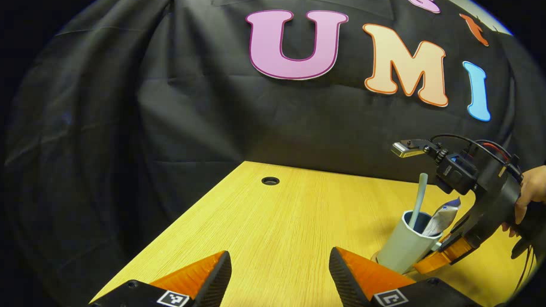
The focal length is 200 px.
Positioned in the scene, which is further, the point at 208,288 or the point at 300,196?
the point at 300,196

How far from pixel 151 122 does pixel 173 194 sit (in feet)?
1.142

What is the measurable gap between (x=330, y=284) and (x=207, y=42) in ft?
2.505

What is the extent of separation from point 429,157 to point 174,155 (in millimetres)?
958

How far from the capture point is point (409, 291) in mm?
50

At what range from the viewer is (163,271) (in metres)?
0.192

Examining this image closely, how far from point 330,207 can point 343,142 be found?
0.282m

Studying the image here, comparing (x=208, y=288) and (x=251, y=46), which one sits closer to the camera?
(x=208, y=288)

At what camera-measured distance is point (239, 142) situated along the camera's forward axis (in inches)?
25.07

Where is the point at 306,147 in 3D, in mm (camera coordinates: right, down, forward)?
(108, -23, 618)

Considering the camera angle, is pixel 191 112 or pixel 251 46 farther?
pixel 191 112

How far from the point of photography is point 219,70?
0.547 metres

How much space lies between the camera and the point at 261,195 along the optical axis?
44.3 cm

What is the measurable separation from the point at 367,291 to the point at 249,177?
0.492 metres

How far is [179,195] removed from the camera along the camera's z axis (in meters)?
0.712

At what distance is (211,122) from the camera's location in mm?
612

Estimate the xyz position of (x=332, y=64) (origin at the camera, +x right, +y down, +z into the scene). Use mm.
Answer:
(174, -311, 504)

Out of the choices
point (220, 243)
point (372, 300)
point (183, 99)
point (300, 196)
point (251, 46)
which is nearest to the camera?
point (372, 300)

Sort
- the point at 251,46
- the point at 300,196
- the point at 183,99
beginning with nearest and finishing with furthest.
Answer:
the point at 300,196
the point at 251,46
the point at 183,99

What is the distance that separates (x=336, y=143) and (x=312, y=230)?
14.42 inches

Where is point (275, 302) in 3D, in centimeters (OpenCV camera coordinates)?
(0.0, 20.7, 16.8)

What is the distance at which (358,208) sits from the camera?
403 millimetres

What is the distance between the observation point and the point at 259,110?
1.929 ft
